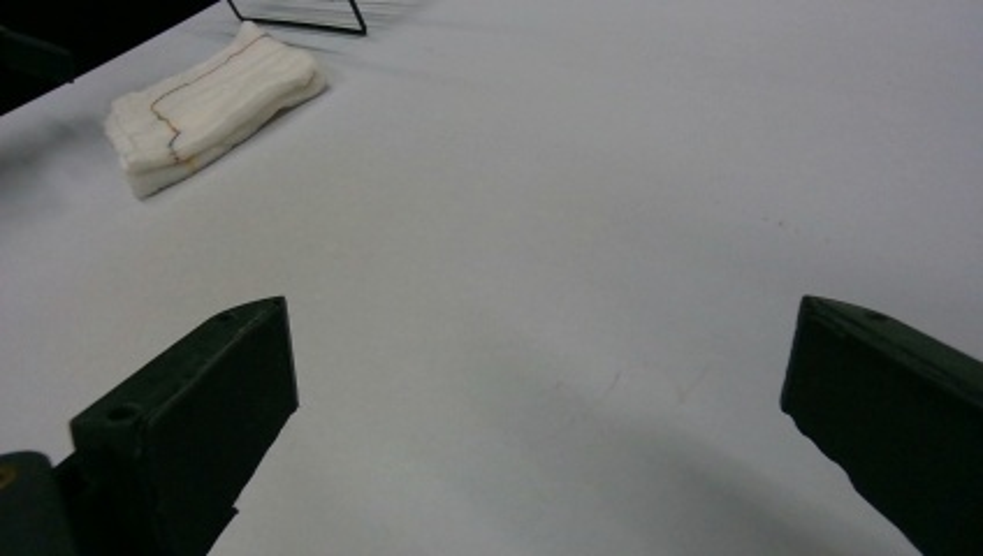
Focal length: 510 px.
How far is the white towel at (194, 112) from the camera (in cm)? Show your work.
Real span ≈ 13.0 cm
Edges: (121, 156), (300, 50)
Span in pixels = sqrt((300 - 121)^2 + (156 - 50)^2) = 208 px
Depth = focal length * real span / span in pixels = 510 * 13.0 / 208 = 31.9 cm
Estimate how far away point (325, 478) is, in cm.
15.0
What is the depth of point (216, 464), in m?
0.07
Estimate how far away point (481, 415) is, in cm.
15.1
